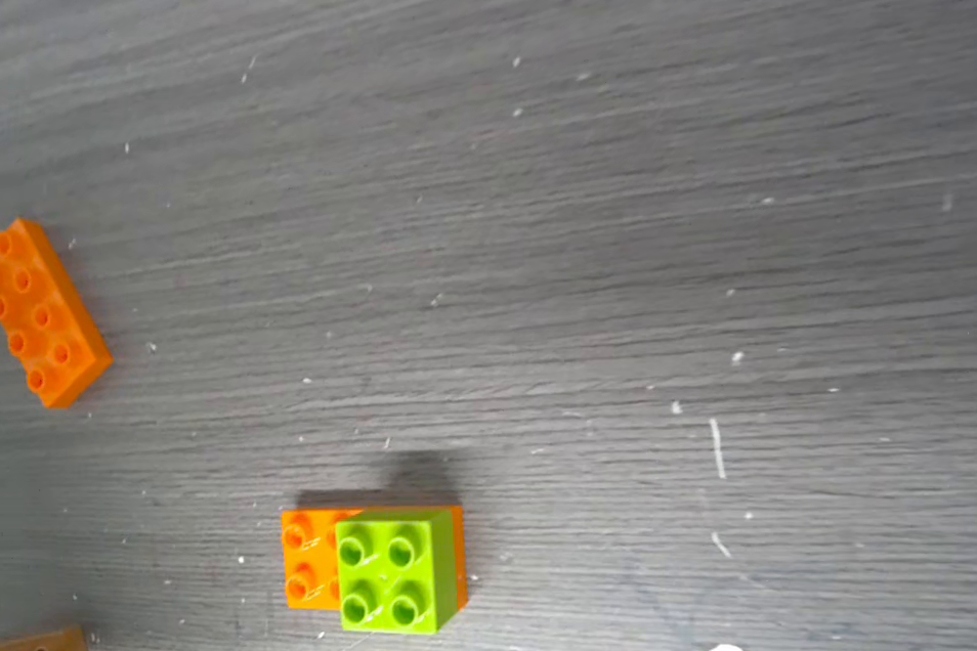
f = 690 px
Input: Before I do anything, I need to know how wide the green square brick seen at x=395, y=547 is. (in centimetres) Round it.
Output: 4 cm
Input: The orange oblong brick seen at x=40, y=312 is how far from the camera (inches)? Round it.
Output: 10 in
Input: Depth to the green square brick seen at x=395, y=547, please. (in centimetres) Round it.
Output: 20 cm
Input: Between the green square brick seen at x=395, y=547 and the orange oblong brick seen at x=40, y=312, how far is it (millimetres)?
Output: 175 mm
